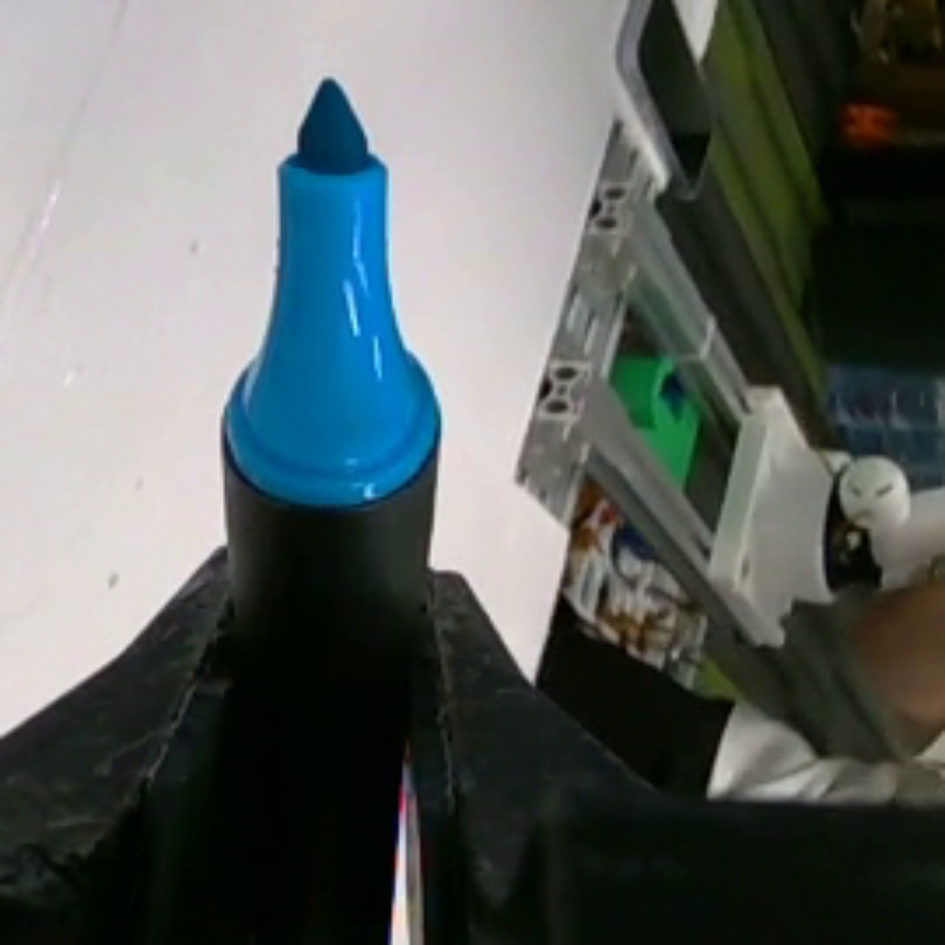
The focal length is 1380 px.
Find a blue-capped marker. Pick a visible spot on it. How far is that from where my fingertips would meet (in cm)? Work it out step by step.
Where the fingertips would meet: at (336, 586), depth ≈ 14.9 cm
Blue-capped marker: at (334, 411), depth ≈ 10.0 cm
Ahead = object depth − fingertip depth = 10.0 − 14.9 = -4.9 cm
Right of the fingertips ≈ 0.2 cm
Down from the fingertips ≈ -1.8 cm
Distance = √(ahead² + right² + down²) = √((-4.9)² + 0.2² + (-1.8)²) = 5.2 cm
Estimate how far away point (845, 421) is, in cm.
435.2
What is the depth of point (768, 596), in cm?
99.7
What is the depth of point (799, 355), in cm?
414.8
